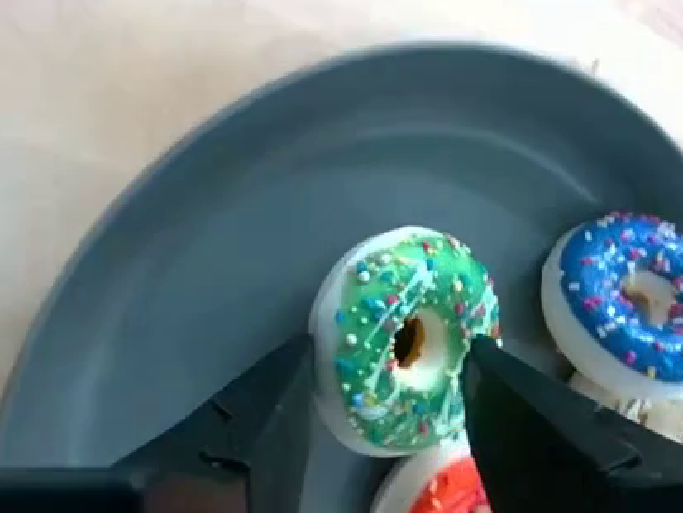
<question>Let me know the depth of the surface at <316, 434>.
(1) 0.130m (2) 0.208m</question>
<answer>1</answer>
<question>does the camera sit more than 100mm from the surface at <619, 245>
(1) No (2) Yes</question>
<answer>2</answer>
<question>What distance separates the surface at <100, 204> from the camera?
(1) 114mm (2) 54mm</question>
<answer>1</answer>
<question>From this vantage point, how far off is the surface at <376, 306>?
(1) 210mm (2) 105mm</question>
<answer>2</answer>
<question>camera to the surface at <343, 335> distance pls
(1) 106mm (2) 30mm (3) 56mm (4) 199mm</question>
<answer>1</answer>
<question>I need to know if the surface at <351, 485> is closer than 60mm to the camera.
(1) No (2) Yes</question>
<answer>1</answer>
